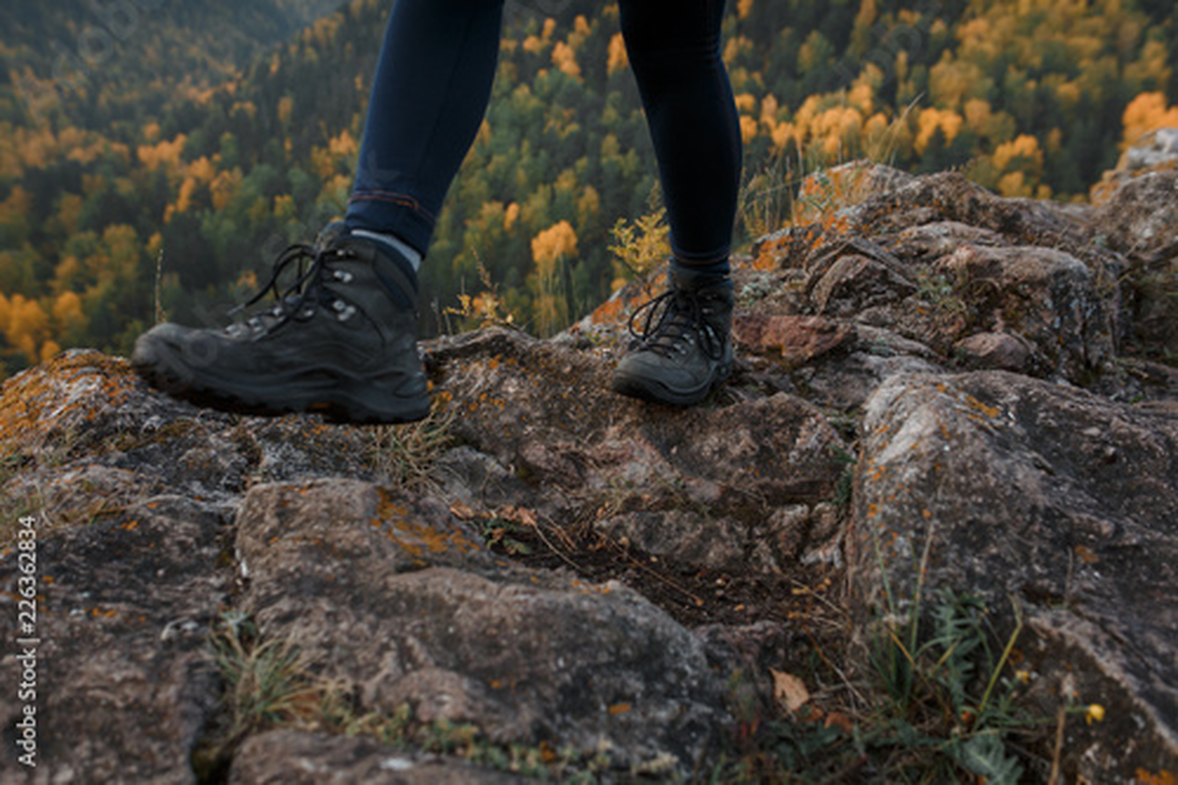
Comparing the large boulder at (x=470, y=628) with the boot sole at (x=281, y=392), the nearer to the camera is the large boulder.
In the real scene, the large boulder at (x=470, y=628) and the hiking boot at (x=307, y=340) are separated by 33.0 cm, point to point.
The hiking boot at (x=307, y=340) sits 75.6 cm from the camera.
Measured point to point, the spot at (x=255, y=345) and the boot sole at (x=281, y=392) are 5.1 cm apart.
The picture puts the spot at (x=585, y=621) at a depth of 63.3 cm.
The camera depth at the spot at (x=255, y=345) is 73.6 cm.
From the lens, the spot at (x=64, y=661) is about 57.3 cm away.
